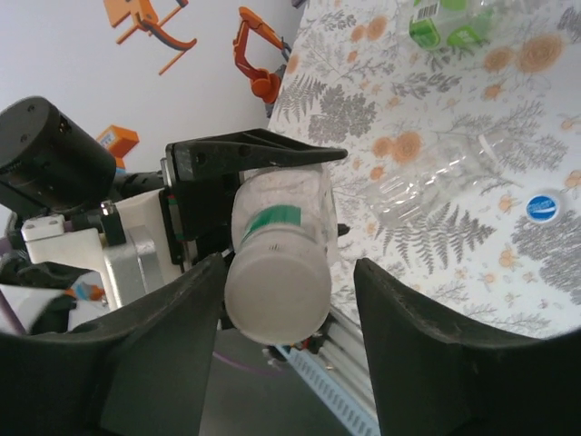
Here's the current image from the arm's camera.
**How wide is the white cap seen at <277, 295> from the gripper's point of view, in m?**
0.038 metres.

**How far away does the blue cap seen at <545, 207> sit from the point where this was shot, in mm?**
336 millimetres.

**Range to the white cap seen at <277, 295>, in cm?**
12.8 centimetres.

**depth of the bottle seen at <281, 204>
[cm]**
18.0 centimetres.

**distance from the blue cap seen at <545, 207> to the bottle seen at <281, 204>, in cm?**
29.1 centimetres.

